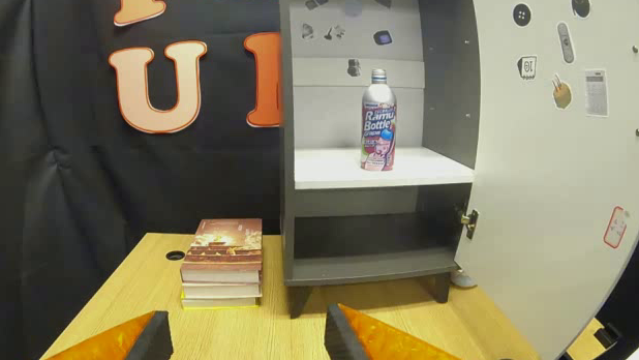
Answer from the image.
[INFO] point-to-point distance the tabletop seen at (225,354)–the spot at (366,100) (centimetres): 59.6
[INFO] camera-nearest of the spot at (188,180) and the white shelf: white shelf
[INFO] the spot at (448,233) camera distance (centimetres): 71.1
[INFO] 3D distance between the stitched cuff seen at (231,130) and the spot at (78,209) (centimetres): no stitched cuff in view
